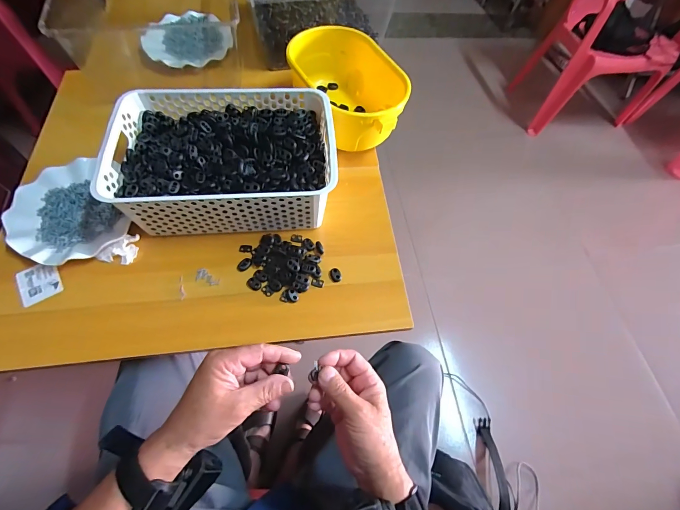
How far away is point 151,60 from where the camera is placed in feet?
2.177

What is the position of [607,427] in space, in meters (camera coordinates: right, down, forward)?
(0.718, 0.464, 0.896)

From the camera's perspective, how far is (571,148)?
52.62 inches

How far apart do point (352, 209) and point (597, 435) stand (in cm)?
95.7

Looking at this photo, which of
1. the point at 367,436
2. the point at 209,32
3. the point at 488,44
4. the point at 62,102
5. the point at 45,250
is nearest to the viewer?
the point at 367,436

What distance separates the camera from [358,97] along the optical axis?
68.5cm

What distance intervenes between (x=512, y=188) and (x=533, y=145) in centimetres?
19.4

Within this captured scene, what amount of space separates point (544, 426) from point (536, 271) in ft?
1.614

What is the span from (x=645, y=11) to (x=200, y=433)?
2144mm

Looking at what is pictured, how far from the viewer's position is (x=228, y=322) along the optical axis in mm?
467

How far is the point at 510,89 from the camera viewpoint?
161.8 centimetres

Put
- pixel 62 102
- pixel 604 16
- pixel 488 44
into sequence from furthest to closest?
pixel 488 44 > pixel 604 16 > pixel 62 102

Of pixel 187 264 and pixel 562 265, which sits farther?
pixel 562 265

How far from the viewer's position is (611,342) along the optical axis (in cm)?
96.5

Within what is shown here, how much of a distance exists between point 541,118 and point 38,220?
1.591 meters

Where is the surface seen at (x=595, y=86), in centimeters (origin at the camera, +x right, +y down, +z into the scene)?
(117.1, -77.6, 153.3)

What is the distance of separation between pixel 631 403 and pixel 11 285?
133.6 cm

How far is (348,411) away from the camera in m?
0.345

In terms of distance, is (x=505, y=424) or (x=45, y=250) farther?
(x=505, y=424)

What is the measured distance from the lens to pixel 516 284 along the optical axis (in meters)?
1.195

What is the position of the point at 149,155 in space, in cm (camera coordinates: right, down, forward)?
(-27.9, -14.5, 48.9)

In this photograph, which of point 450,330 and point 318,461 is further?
point 450,330

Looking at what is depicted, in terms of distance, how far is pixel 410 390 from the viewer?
48.3cm
